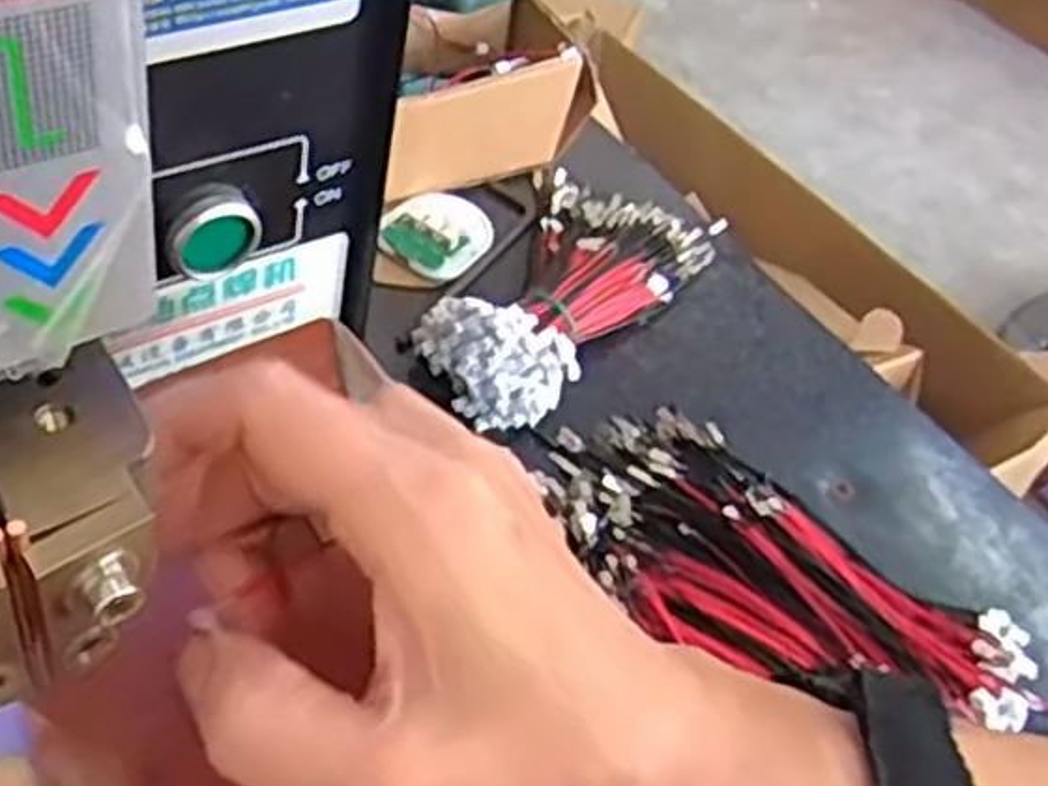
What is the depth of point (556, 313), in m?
0.509
